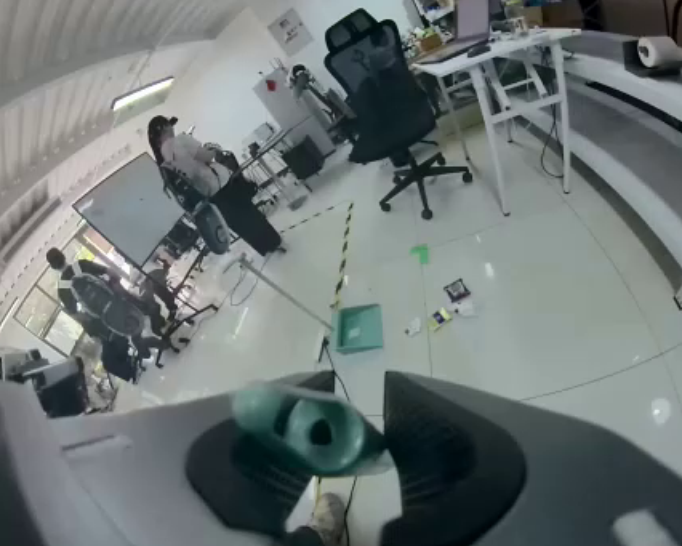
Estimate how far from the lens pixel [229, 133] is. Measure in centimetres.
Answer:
381.1 cm
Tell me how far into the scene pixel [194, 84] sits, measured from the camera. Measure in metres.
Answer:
3.199 m
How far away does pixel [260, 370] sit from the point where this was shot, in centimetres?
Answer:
143.9 cm
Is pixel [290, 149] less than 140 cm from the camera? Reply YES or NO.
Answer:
NO
